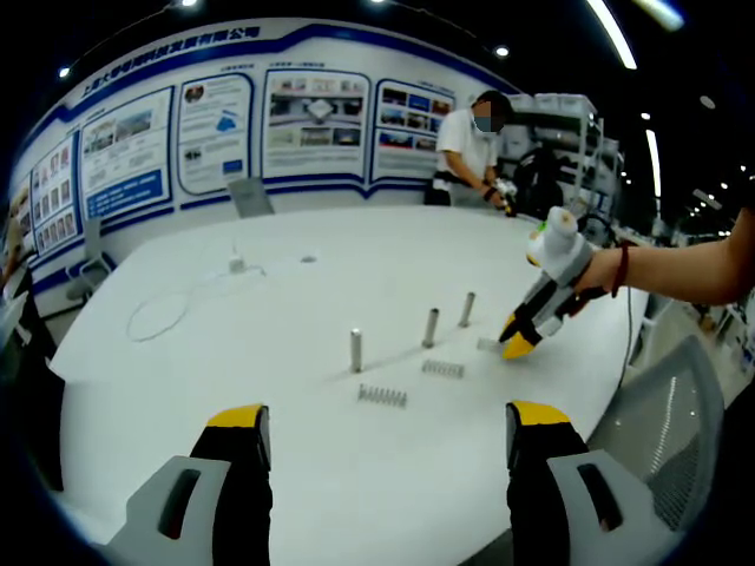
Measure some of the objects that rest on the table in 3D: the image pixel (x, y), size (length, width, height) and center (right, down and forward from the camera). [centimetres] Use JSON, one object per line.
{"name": "metal cylindrical pin", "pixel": [355, 335], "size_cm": [1.0, 0.6, 5.7], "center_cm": [-2.4, 8.1, 27.5]}

